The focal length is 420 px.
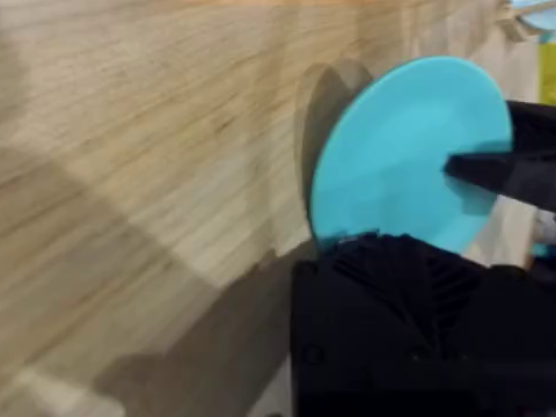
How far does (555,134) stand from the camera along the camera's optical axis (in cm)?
24.7

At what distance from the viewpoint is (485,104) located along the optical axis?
0.655 feet

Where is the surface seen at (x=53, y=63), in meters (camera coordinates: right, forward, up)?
(-0.051, 0.096, 0.033)

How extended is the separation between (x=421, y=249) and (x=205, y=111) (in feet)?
0.342

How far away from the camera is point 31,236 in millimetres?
95

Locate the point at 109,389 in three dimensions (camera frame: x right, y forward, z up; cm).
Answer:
(-4.6, 11.4, -4.9)

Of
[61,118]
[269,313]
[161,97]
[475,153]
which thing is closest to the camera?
[61,118]

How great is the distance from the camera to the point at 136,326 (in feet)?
0.391

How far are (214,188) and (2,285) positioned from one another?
6.6cm

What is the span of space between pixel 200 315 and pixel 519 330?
10.4 centimetres

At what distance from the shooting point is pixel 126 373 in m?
0.118

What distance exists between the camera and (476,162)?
0.225 meters

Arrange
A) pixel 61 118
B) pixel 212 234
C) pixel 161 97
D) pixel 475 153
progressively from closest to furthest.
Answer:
1. pixel 61 118
2. pixel 161 97
3. pixel 212 234
4. pixel 475 153

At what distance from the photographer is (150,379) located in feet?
0.408

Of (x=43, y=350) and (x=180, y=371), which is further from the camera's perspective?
(x=180, y=371)

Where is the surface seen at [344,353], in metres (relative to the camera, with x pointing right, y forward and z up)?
(0.020, 0.128, -0.044)

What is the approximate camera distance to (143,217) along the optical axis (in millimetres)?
118

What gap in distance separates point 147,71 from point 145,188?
0.105 ft

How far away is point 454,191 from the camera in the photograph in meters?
0.217

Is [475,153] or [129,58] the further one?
[475,153]

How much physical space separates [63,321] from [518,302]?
0.476 ft

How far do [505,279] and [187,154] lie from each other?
4.95 inches

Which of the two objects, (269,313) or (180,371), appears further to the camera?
(269,313)
